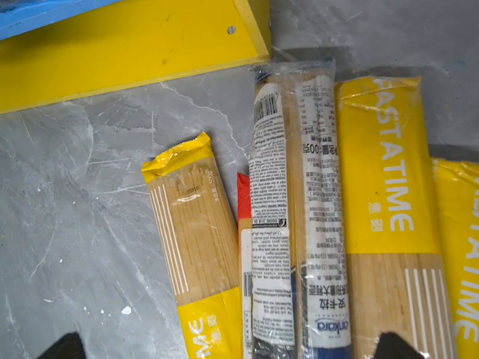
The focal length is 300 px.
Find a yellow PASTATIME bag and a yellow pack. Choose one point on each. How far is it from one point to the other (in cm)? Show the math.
Yellow PASTATIME bag: at (197, 230), depth ~ 30.9 cm
Yellow pack: at (383, 153), depth ~ 24.5 cm
Difference across the image ~ 17.3 cm
Depth difference = 30.9 - 24.5 = 6.4 cm
Straight-line distance = sqrt(difference across the image**2 + depth difference**2) = sqrt(17.3**2 + 6.4**2) = 18.4 cm
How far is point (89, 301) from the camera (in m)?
0.37
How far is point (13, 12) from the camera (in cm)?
26.6
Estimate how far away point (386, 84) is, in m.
0.26
